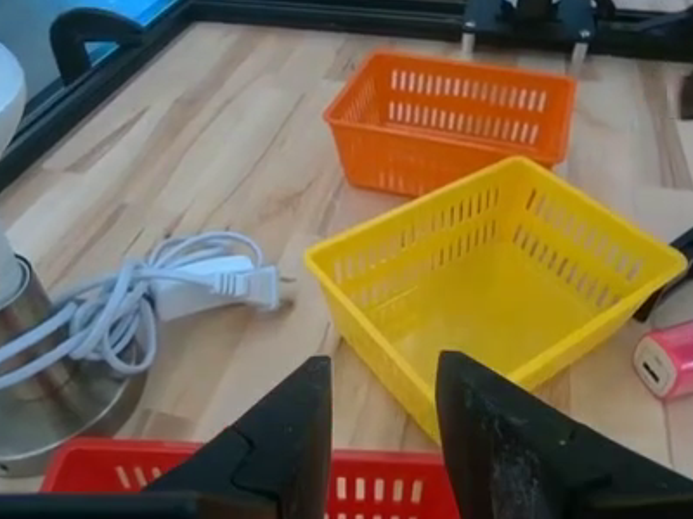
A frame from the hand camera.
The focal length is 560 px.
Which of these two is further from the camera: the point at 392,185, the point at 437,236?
point at 392,185
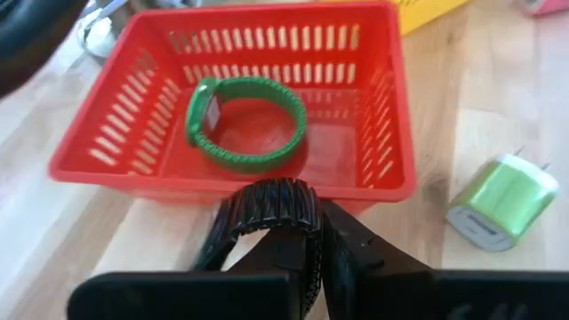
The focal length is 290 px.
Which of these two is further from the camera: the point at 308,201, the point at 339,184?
point at 339,184
